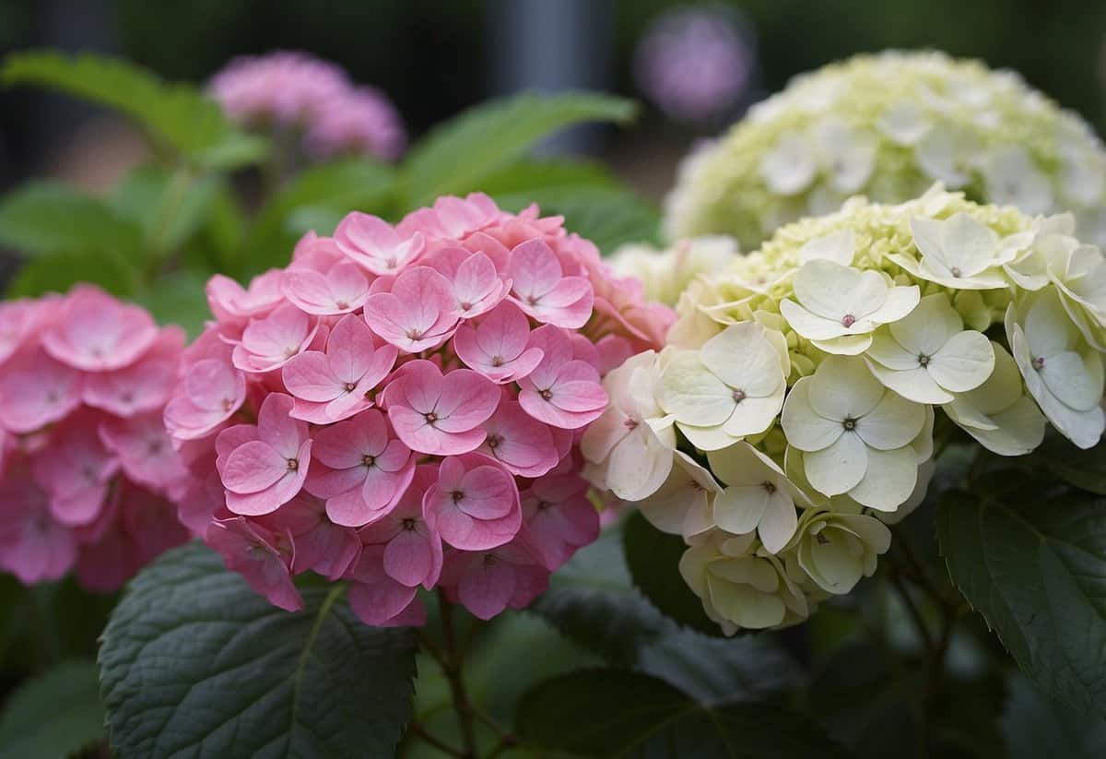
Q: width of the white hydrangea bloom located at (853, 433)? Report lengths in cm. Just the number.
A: 4.5
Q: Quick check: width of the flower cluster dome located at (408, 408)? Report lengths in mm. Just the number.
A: 154
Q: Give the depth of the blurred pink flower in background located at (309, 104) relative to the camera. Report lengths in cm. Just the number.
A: 95.0
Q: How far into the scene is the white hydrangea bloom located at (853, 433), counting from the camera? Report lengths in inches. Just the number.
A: 18.0
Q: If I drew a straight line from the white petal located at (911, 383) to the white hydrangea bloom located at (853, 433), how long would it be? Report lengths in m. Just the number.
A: 0.023
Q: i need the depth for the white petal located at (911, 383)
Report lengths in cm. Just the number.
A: 45.7
